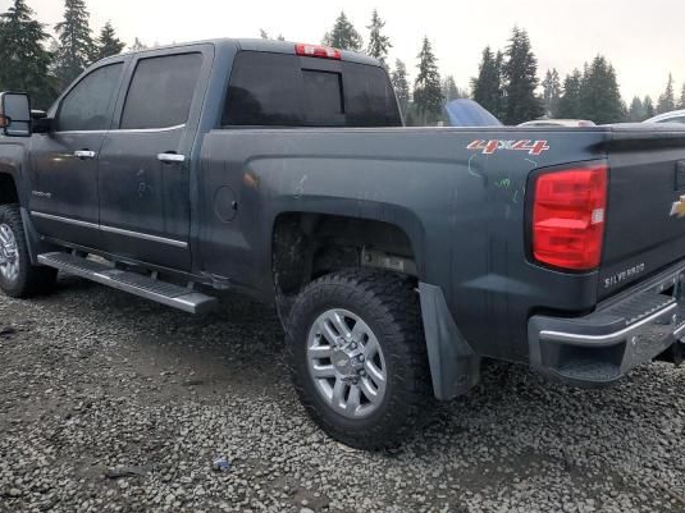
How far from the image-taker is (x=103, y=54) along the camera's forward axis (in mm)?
56144

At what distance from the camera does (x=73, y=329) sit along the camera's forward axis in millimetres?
4701

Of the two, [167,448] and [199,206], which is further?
[199,206]

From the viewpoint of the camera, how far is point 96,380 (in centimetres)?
377

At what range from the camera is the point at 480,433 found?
3079 millimetres

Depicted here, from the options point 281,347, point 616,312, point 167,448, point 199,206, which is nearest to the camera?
point 616,312

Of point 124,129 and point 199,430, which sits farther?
point 124,129

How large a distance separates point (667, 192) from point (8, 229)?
5306 mm

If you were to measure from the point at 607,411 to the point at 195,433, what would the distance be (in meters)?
2.22

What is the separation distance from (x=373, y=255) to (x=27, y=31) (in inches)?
1966

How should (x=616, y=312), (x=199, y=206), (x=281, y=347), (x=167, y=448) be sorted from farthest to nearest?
(x=281, y=347) > (x=199, y=206) > (x=167, y=448) > (x=616, y=312)

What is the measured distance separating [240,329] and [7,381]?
1569mm

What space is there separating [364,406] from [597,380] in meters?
1.13

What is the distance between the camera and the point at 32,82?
44.7m

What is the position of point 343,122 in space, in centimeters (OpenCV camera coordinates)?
(1, -94, 420)

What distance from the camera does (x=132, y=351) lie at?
4279 mm

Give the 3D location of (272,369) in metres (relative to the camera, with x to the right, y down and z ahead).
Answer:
(-0.45, 0.73, 3.94)

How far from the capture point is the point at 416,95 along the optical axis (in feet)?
236

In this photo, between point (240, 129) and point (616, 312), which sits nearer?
point (616, 312)

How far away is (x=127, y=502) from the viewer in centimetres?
259

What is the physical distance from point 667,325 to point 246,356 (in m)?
2.66

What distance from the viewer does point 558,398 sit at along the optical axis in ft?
11.3

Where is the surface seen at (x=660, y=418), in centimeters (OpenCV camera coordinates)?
(170, 87, 319)
